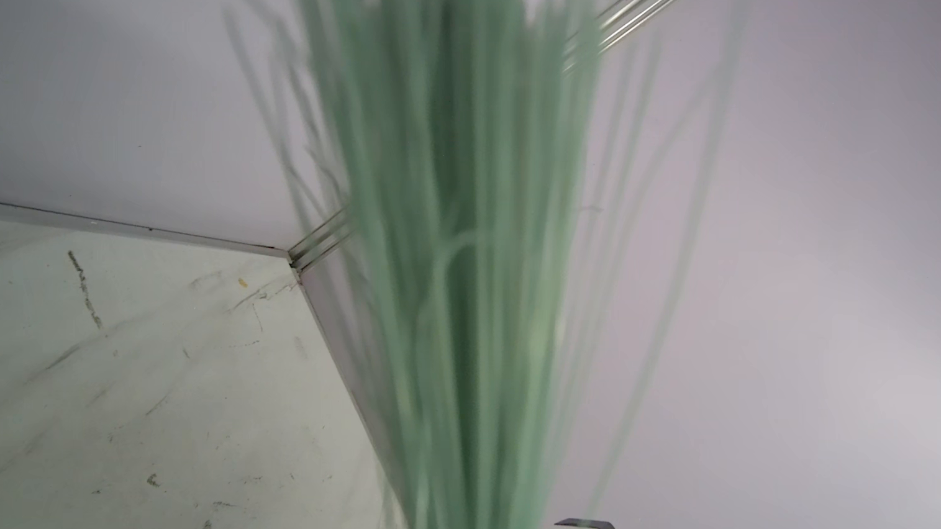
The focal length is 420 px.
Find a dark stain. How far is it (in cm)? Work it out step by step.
Location: (71, 251)
Opposite edges: (71, 250), (98, 329)
Apparent span = √((98 - 71)² + (329 - 250)²) = 83 px
Real span ≈ 7.1 cm
Depth = focal length × real span / apparent span = 420 × 7.1 / 83 = 35.9 cm
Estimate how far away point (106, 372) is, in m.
0.340
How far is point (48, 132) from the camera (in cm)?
31.9
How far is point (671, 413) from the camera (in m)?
0.578
